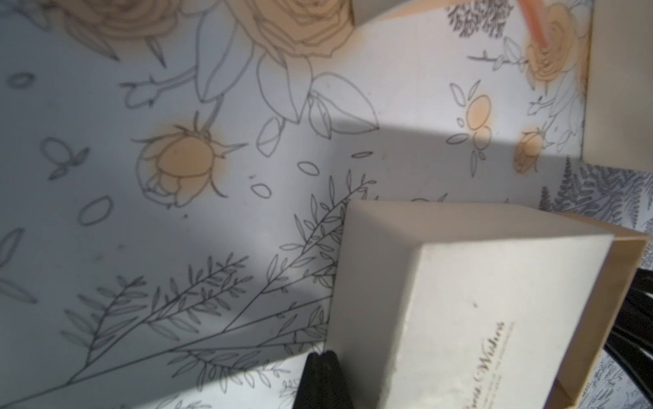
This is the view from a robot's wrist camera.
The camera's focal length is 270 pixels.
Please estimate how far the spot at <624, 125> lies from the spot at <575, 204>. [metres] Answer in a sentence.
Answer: From the spot at <624, 125> to the spot at <575, 204> it is 0.045 m.
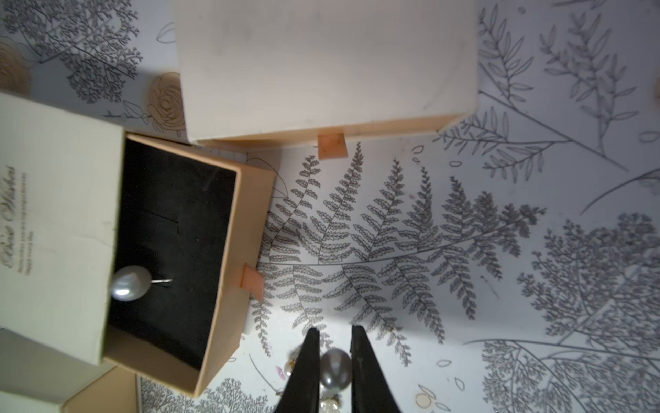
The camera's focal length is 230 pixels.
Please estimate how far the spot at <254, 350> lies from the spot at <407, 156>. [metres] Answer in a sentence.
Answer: From the spot at <254, 350> to the spot at <407, 156> it is 0.121 m.
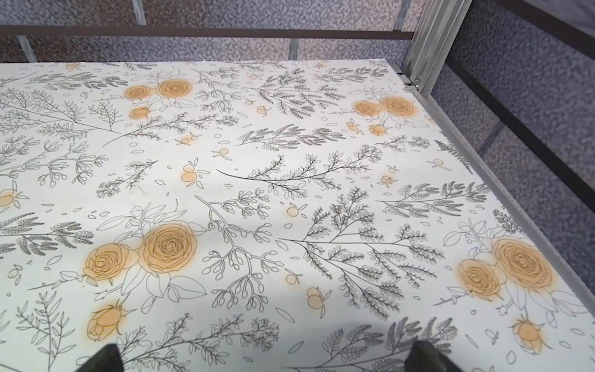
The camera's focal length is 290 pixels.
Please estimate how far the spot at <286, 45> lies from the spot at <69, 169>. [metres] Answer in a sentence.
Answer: From the spot at <286, 45> to the spot at <69, 169> it is 0.335 m.
